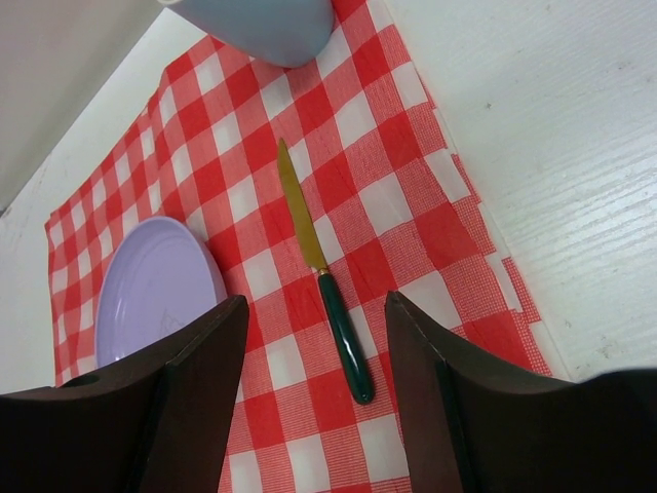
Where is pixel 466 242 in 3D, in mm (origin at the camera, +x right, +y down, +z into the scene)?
(71, -3, 211)

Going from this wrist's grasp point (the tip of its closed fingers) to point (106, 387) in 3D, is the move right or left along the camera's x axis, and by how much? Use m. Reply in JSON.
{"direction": "left", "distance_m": 0.033}

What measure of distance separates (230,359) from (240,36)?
0.219 meters

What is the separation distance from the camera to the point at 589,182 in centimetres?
18.4

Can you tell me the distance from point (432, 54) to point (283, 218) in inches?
5.57

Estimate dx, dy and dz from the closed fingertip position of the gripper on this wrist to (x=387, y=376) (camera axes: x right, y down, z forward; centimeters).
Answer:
(3.7, 5.2, 7.8)

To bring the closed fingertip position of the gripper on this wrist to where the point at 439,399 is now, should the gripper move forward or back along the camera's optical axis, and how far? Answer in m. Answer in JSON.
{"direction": "back", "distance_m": 0.073}

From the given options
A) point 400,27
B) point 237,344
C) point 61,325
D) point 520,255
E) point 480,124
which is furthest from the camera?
point 61,325

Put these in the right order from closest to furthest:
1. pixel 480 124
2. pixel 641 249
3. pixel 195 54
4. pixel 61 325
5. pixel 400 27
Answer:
pixel 641 249 < pixel 480 124 < pixel 400 27 < pixel 195 54 < pixel 61 325

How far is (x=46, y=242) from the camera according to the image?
57.1 centimetres

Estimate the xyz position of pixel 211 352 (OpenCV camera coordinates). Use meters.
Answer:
(-0.030, 0.026, 0.104)

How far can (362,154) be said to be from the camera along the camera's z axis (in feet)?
0.832

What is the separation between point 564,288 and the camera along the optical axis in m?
0.184

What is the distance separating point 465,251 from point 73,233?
492 millimetres

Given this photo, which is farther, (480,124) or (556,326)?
(480,124)

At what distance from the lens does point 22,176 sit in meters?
0.673

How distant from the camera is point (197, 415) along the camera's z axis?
9.2cm

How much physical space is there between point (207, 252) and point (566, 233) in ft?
0.759

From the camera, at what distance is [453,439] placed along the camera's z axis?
68 millimetres

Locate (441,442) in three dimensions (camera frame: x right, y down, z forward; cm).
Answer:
(2.1, 3.6, 7.5)

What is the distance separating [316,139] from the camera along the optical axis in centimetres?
28.1

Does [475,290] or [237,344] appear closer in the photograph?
[237,344]

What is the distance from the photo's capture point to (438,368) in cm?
7.9

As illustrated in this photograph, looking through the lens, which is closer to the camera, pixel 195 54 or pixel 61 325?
pixel 195 54

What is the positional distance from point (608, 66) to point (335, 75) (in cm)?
16.1

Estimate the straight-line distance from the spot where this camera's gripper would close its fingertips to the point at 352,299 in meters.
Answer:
0.101

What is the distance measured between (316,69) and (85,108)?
417mm
